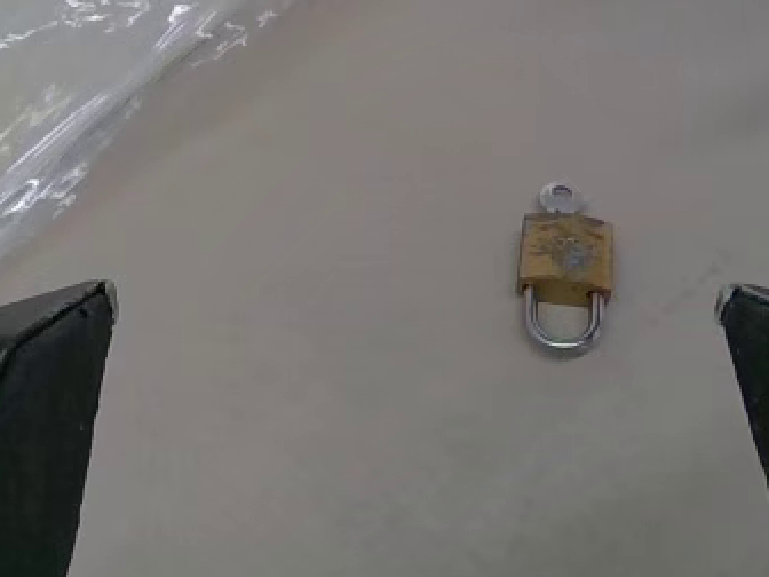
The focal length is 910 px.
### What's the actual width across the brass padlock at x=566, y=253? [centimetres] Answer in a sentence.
Measured across, the brass padlock at x=566, y=253 comes to 2.2 cm.

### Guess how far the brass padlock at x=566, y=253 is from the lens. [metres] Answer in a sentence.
Looking through the camera, the brass padlock at x=566, y=253 is about 0.224 m away.

